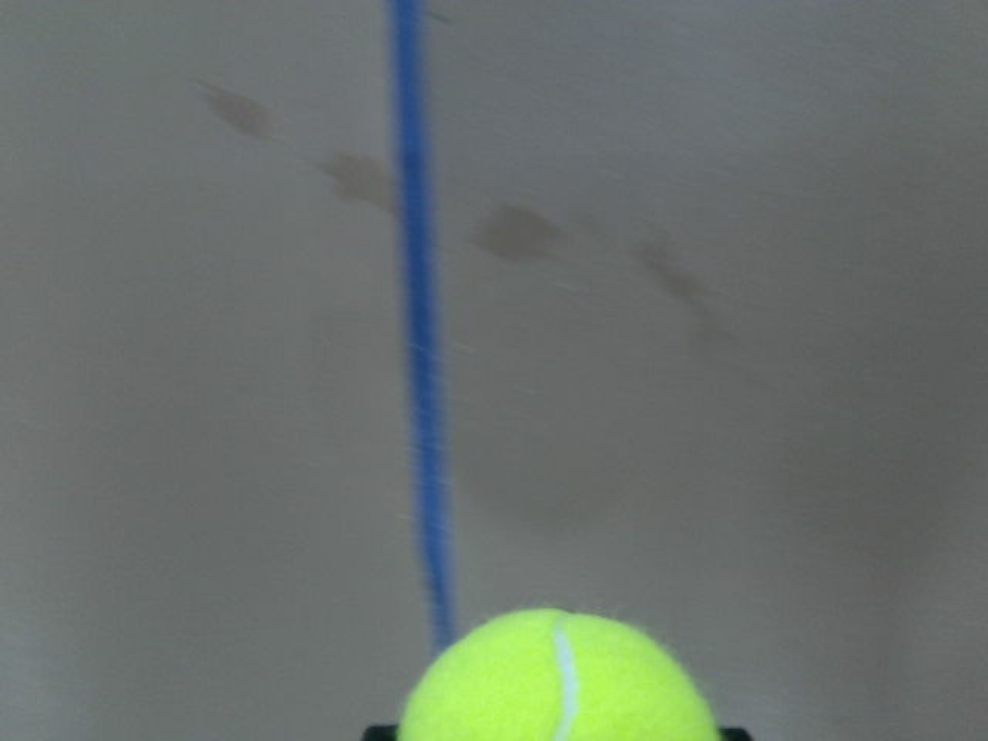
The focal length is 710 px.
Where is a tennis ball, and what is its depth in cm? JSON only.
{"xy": [541, 675], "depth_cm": 13.5}
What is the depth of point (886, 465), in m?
0.212
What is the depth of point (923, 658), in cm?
21.6
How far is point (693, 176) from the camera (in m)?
0.213
